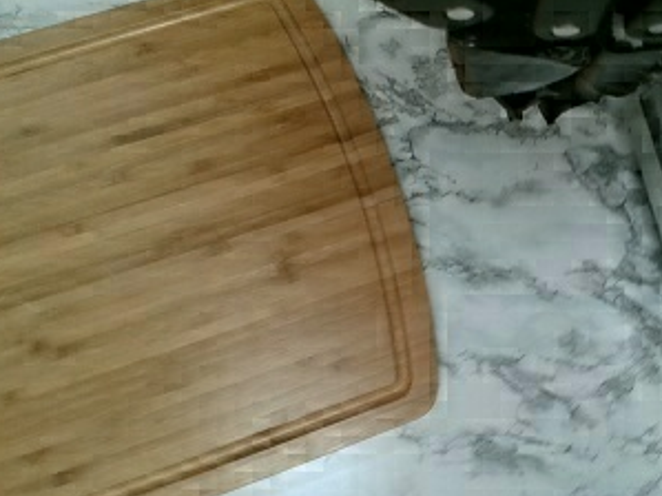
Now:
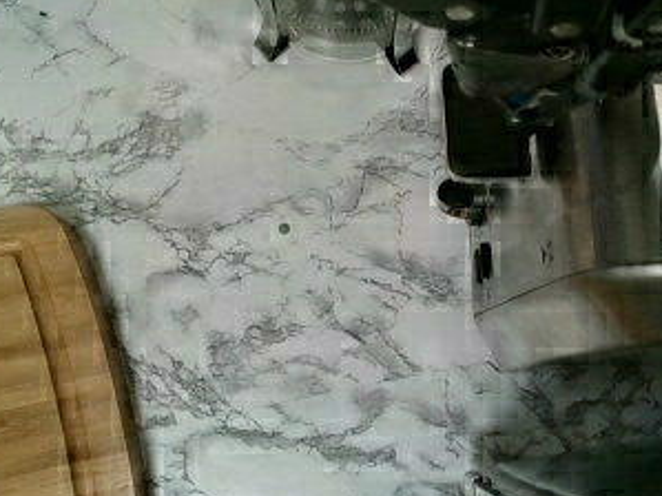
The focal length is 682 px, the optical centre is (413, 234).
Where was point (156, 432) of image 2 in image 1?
[387, 129]
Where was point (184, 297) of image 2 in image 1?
[387, 33]
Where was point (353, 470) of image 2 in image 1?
[531, 142]
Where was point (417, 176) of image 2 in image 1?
out of view
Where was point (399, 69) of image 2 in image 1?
out of view
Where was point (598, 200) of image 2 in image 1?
out of view
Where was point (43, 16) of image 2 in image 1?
out of view
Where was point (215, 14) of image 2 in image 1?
out of view
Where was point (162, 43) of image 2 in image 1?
out of view
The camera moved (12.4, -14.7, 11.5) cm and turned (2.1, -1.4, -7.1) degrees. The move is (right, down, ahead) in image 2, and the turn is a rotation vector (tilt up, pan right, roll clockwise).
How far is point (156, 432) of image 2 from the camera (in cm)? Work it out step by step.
Match in image 1: (387, 129)
Lens distortion: small
Without the rotation = (387, 129) rotated by (-2.1, 1.4, 7.1) degrees = (415, 153)
Shift in y = 153 − 432 = -279 px
Pixels from centre = 153 − 234 = -81 px
Depth = (focal length × move down − pixels from centre × move ahead) / shift = (682 × (-14.7) − (-81) × 11.5) / (-279) = (-10025.4 − (-931.5)) / (-279) = -9093.9 / (-279) = 32.6 cm
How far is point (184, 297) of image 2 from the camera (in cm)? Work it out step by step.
Match in image 1: (387, 33)
Lens distortion: small
Without the rotation = (387, 33) rotated by (-2.1, 1.4, 7.1) degrees = (427, 59)
Shift in x = 427 − 184 = 243 px
Pixels from centre = 427 − 413 = 14 px
Depth = (focal length × move right − pixels from centre × move ahead) / shift = (682 × 12.4 − 14 × 11.5) / 243 = (8456.8 − 161) / 243 = 8295.8 / 243 = 34.1 cm
